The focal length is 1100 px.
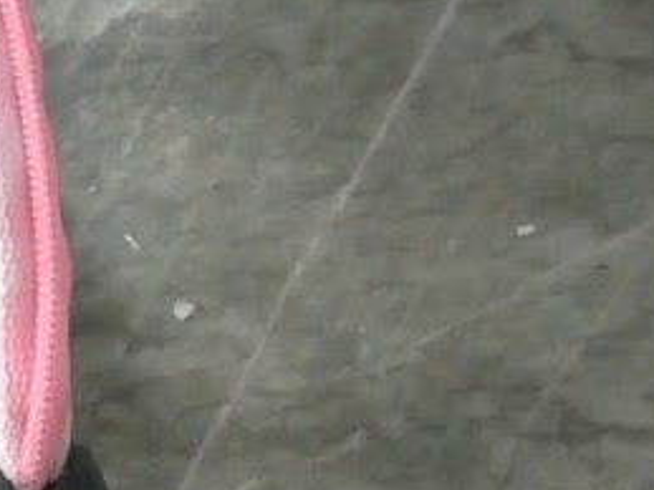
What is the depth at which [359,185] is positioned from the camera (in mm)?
315

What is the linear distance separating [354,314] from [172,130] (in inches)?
3.38

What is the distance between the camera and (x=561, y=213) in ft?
0.96

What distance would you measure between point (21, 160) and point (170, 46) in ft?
0.75

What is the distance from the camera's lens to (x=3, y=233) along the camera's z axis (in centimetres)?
12.3

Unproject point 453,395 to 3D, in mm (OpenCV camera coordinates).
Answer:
(30, 39, 291)

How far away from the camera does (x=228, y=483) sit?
0.31m

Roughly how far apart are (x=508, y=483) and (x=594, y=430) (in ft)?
0.08

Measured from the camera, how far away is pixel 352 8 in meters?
0.33

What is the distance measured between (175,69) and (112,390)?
0.10 meters

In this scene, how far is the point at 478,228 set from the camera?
0.986 feet

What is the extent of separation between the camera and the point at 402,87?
0.32 m

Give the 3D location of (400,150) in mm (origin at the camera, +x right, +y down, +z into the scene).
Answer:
(18, -25, 314)

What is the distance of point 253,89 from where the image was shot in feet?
1.10

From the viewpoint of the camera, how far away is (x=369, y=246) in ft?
1.02

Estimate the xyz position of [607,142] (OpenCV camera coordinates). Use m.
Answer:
(0.066, -0.024, 0.294)
